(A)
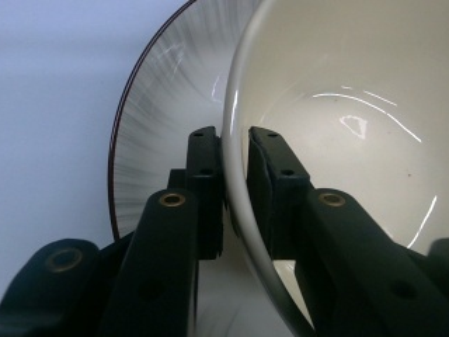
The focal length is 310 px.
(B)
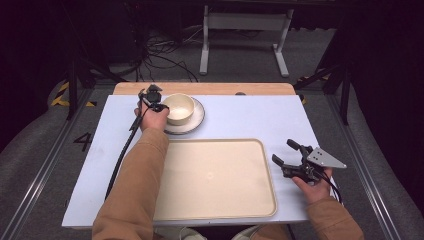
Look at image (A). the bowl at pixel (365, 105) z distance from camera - 147 millimeters.
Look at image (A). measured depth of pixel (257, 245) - 79 millimeters.
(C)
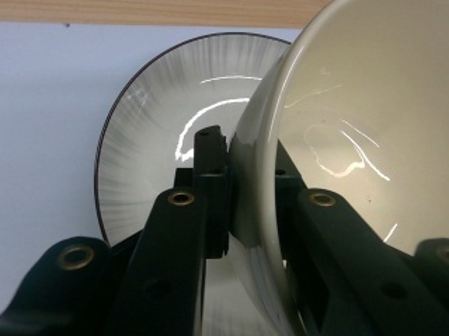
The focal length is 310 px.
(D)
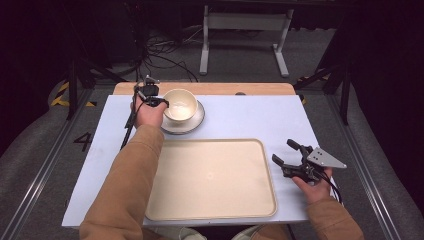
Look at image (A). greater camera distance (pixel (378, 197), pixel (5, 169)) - Pixel (378, 197).
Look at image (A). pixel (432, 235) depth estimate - 141 millimeters.
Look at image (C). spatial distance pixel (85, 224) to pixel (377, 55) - 156 millimeters.
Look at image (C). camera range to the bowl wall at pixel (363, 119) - 134 millimeters.
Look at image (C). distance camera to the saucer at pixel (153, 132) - 173 millimeters.
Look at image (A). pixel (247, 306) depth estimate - 118 millimeters.
